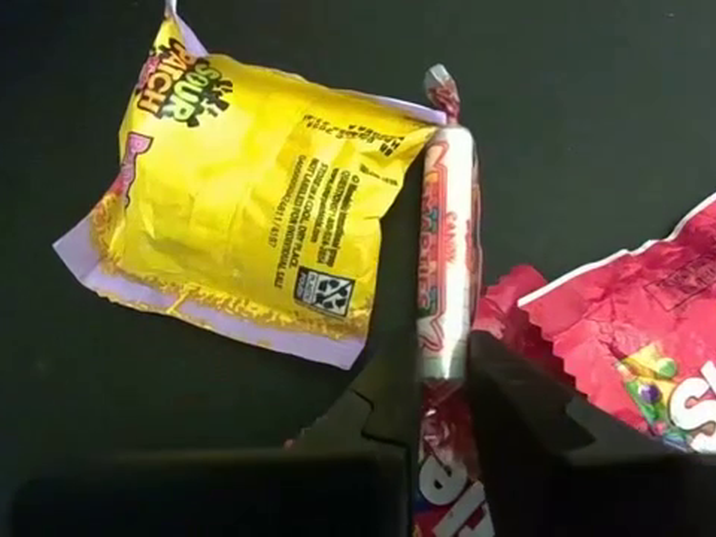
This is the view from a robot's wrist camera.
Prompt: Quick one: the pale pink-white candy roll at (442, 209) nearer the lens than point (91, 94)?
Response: Yep

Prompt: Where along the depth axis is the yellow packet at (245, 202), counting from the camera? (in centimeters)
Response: 10.8cm

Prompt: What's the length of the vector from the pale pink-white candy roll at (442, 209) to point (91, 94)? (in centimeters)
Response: 9.9cm

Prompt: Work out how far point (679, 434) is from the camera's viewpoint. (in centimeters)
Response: 8.9cm

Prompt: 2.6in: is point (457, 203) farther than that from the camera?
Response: Yep

